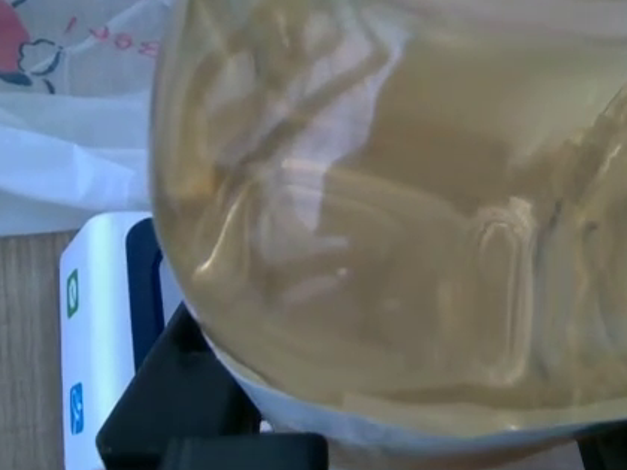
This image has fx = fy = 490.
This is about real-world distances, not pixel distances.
> Distance of the spot at pixel (15,245) relative to the spot at pixel (41,427)? Round it.
approx. 8 centimeters
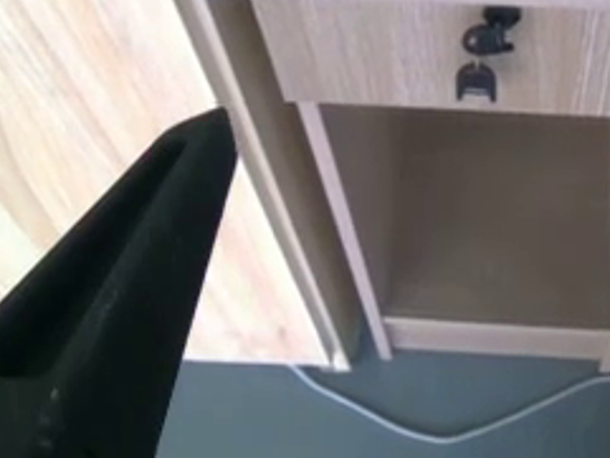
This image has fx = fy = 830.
> Distance of the spot at pixel (330,165) relative to the spot at pixel (411,31)? Round it.
approx. 19 centimeters
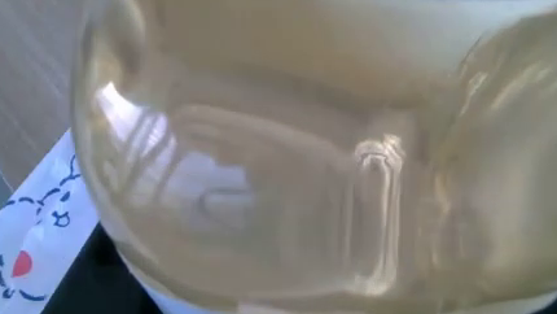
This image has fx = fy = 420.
> Distance of the spot at pixel (53,235) relative to the spot at pixel (9,219)? Round it.
approx. 3 centimeters
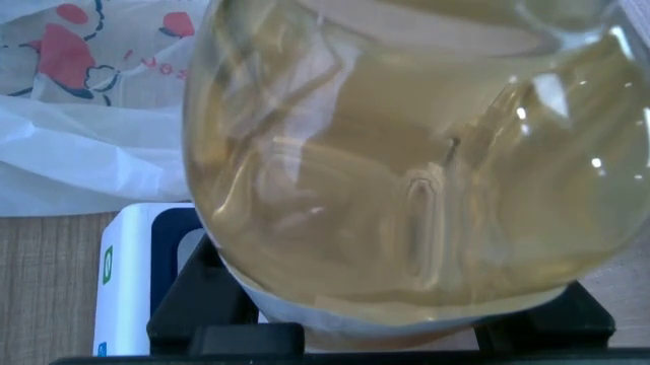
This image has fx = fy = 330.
> Distance of the spot at pixel (156,66) relative to the spot at pixel (112,96)? Round it.
approx. 5 centimeters
